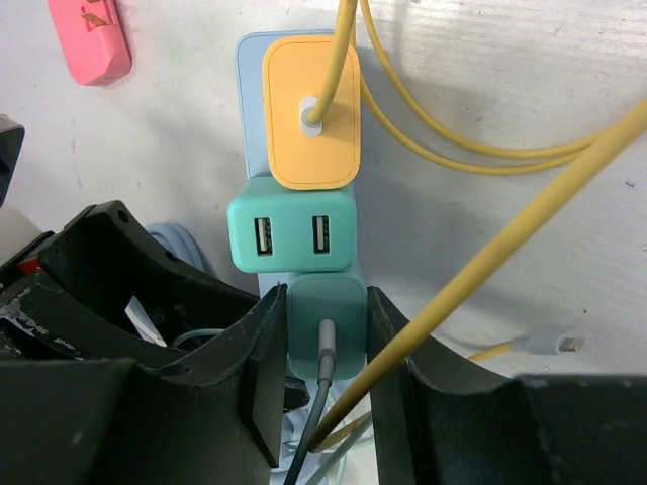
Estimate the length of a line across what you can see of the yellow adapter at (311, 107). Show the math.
Real size ≈ 4.2 cm
Opposite edges: (311, 35), (311, 189)
Apparent size = 189 - 35 = 154 px
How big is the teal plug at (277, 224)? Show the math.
Real size ≈ 3.9 cm
Opposite edges: (228, 224), (356, 224)
Apparent size = 356 - 228 = 128 px
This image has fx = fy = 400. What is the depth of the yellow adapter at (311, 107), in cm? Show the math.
Distance from the camera = focal length * real size / apparent size = 400 * 4.2 / 154 = 10.9 cm
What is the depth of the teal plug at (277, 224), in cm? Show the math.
Distance from the camera = focal length * real size / apparent size = 400 * 3.9 / 128 = 12.2 cm
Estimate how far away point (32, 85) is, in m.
0.345
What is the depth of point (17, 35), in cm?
33.2
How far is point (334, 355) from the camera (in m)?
0.119
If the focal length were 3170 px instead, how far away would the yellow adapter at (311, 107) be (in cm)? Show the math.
Distance from the camera = focal length * real size / apparent size = 3170 * 4.2 / 154 = 86.5 cm
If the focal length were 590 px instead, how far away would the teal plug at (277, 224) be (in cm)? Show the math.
Distance from the camera = focal length * real size / apparent size = 590 * 3.9 / 128 = 18.0 cm
